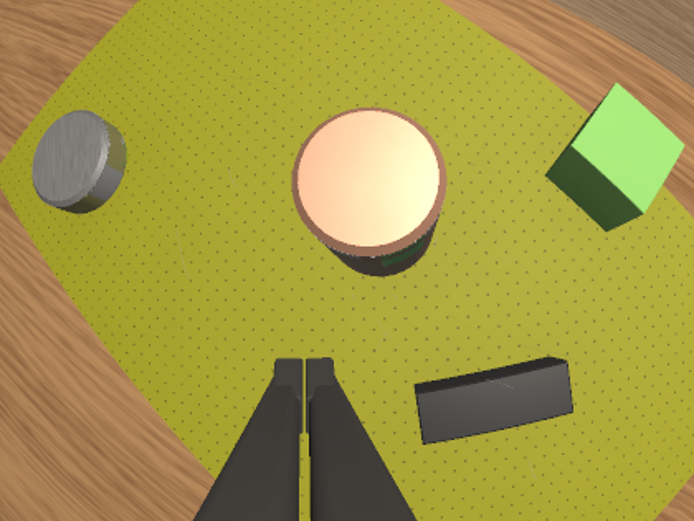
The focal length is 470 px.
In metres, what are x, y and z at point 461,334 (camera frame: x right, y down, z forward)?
(0.077, 0.049, 0.308)

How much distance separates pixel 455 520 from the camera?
0.29m

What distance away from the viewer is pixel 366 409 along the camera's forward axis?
30.9cm

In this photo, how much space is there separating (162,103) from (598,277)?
1.197ft

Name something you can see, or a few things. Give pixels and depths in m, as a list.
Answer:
- block (493, 399): 0.262 m
- can (370, 189): 0.214 m

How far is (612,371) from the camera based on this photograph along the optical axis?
0.954 ft

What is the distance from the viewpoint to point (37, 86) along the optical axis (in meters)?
0.38

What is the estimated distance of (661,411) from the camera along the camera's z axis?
28.1 centimetres

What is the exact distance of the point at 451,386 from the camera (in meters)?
0.27

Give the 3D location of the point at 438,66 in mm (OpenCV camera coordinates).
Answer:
(72, -145, 333)

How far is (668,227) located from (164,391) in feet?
1.31

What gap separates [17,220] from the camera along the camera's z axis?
36.6cm

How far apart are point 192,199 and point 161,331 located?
0.10 m

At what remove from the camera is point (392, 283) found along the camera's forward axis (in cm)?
31.8

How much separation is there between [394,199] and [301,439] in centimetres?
18.8
